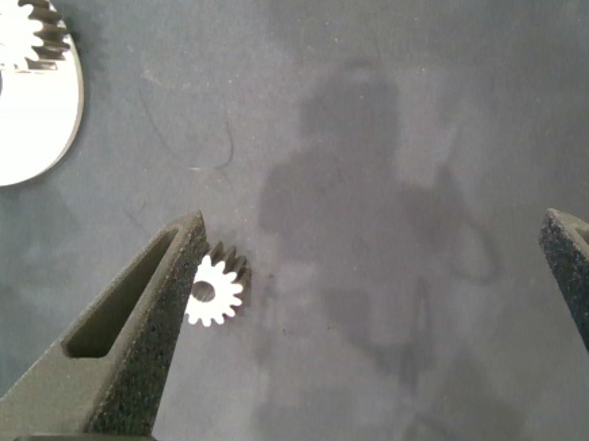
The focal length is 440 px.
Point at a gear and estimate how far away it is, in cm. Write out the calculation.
Pixel: (222, 279)
Endpoints: (209, 325), (232, 247)
Size in pixels = √((232 - 209)² + (325 - 247)²) = 81 px
True size ≈ 5.4 cm
Depth = focal length · true size / size in pixels = 440 · 5.4 / 81 = 29.3 cm
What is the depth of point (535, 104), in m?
0.268
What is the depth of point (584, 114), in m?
0.269
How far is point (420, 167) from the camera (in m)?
0.281
